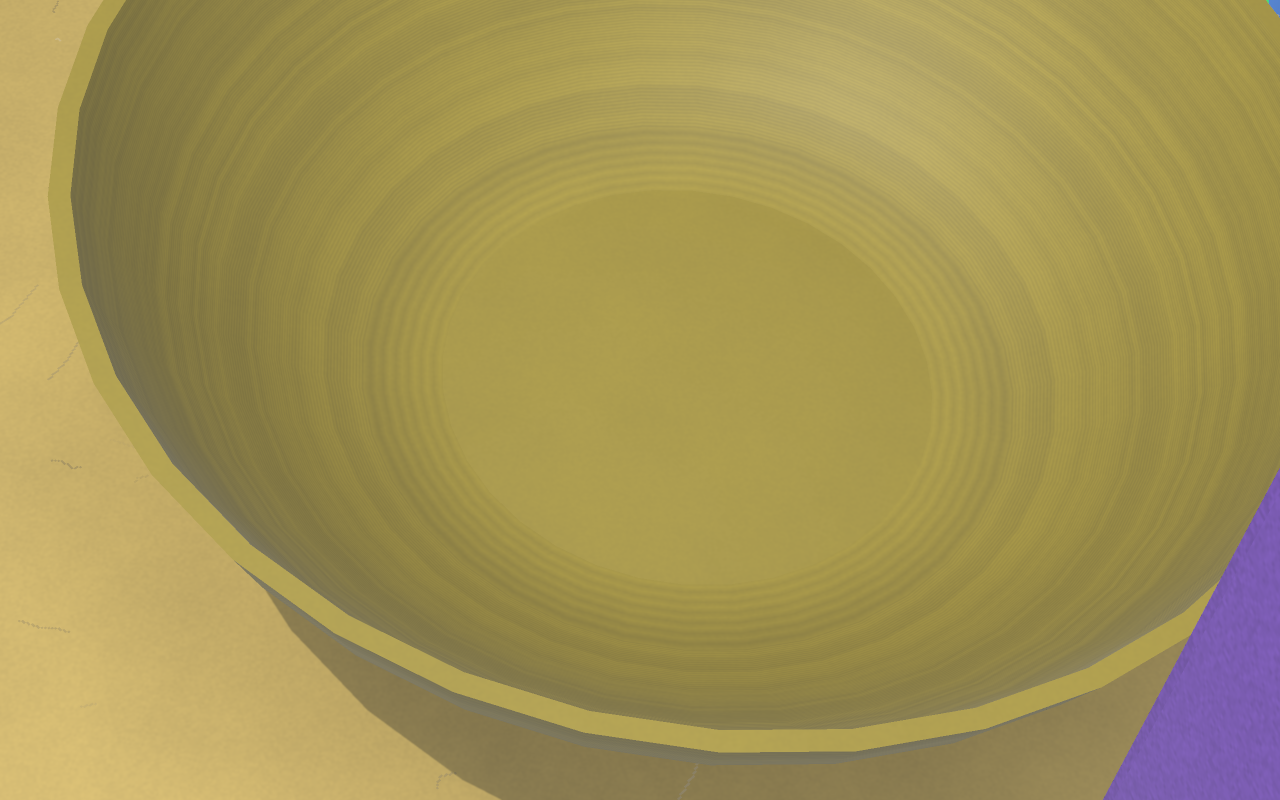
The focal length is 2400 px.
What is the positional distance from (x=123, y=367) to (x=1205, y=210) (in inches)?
6.62

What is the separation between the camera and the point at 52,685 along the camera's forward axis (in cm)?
34.3

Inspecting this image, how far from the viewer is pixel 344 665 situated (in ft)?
1.147

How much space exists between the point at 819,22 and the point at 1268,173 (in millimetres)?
84

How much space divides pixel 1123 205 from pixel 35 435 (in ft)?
0.574

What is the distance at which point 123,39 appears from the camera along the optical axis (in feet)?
1.145

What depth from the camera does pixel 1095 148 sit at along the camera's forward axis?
1.281 ft

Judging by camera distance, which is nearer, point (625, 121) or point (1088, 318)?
point (1088, 318)

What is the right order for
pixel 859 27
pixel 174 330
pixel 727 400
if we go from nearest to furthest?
pixel 174 330
pixel 727 400
pixel 859 27

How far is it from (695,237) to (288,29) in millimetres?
74

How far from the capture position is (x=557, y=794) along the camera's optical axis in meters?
0.340

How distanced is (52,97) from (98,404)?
6.6 centimetres

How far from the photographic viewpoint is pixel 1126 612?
326 millimetres

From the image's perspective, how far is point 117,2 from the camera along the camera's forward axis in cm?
34.8

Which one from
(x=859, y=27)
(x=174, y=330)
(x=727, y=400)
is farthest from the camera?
(x=859, y=27)

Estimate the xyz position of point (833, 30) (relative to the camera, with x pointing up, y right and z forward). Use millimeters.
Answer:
(63, 33, 409)

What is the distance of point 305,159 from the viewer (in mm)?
381

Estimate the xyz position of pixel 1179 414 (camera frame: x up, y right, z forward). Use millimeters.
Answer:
(-2, 81, 360)

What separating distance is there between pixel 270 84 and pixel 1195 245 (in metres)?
0.147

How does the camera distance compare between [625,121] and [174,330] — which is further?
[625,121]

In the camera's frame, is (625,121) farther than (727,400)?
Yes

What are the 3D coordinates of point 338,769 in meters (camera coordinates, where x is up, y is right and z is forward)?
(-0.052, -0.043, 0.340)

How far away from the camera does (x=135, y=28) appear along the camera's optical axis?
1.153ft
